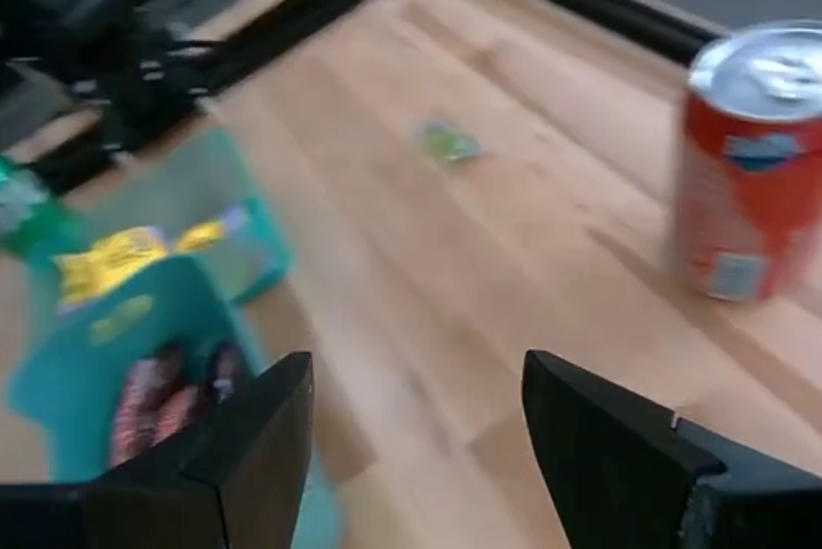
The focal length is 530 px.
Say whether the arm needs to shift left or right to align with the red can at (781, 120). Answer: right
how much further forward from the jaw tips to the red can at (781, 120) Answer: 9.8cm
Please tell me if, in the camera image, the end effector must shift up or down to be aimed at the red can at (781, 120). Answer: up
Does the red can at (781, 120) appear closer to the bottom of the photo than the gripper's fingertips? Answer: no
